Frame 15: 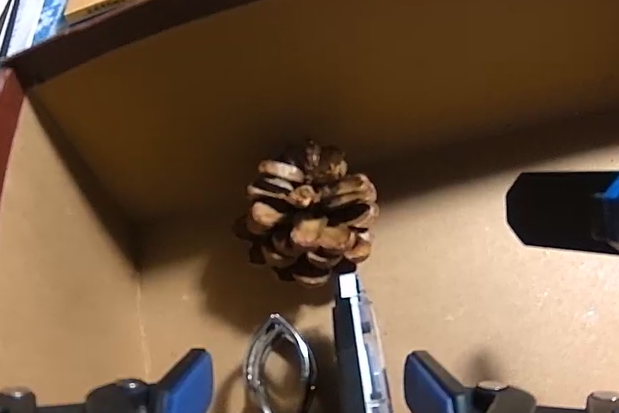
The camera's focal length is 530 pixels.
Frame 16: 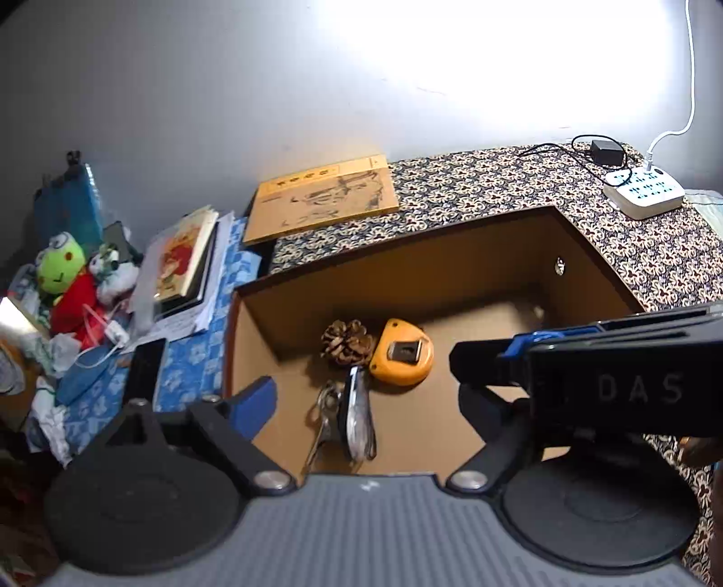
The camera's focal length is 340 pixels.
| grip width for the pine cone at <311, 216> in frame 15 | 4.5 centimetres |
